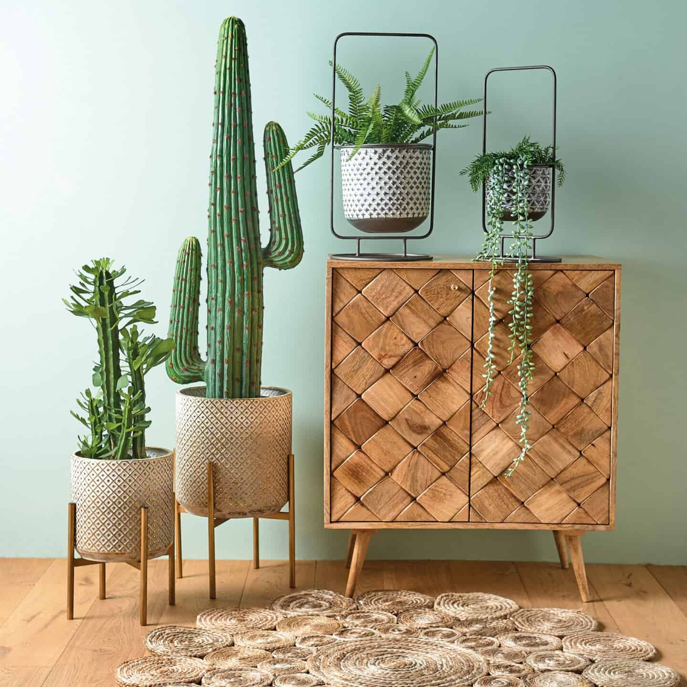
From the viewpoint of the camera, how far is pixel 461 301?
208 centimetres

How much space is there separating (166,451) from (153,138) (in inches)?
35.3

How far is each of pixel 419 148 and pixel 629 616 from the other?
4.19 ft

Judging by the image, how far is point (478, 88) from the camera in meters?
2.42

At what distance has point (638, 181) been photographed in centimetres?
245

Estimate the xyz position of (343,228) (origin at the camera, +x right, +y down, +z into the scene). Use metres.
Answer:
(0.00, -0.33, 2.47)

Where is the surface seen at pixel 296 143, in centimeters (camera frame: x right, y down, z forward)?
(-13, -56, 243)

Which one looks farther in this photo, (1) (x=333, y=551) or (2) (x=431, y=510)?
(1) (x=333, y=551)

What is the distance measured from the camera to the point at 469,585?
2334 mm

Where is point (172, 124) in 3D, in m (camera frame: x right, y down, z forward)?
(-0.49, -0.62, 2.45)

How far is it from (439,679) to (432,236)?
48.2 inches

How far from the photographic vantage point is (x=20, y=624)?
2064mm

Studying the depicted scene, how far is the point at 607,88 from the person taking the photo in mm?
2422

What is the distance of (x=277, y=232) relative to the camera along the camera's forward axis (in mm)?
2229

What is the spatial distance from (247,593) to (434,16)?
5.45 ft

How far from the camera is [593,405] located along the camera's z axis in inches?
82.7

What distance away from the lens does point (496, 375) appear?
2.10 metres

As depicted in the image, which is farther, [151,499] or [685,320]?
[685,320]

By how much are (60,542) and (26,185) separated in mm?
1043

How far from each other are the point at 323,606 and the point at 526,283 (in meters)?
0.94

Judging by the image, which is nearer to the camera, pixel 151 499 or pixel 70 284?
pixel 151 499
